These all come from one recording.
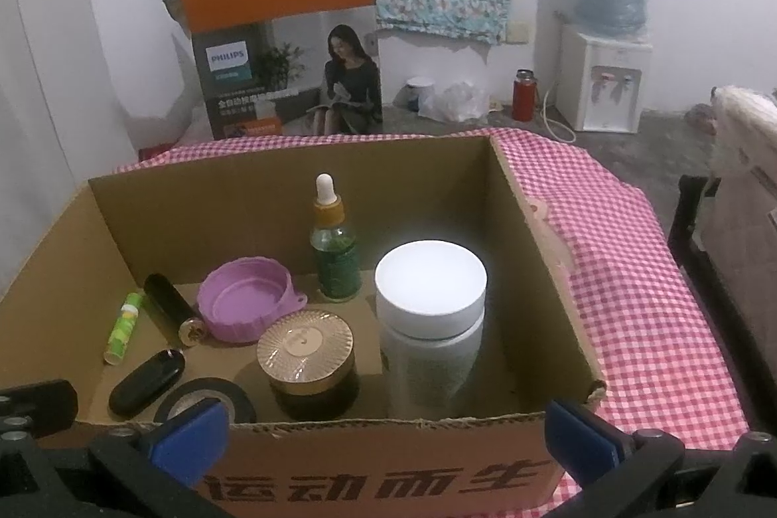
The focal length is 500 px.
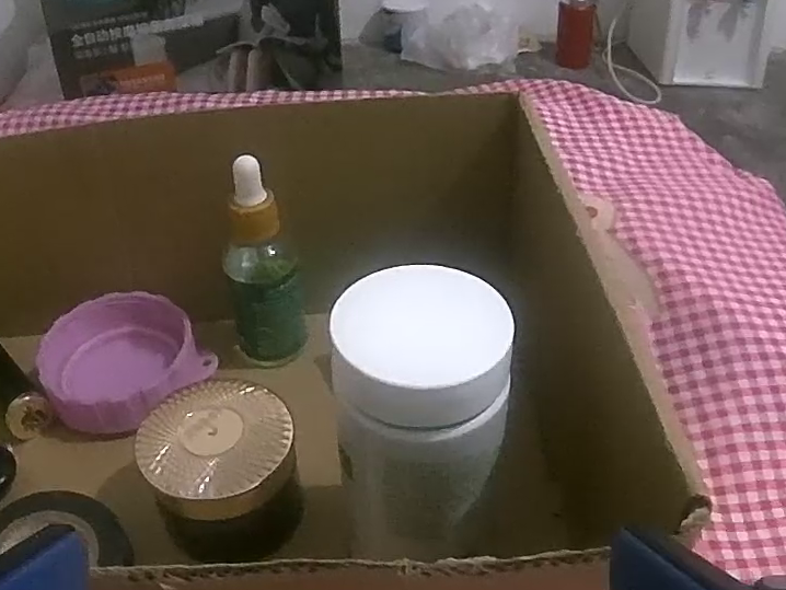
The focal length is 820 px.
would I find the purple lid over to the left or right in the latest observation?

left

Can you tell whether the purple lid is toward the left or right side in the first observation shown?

left

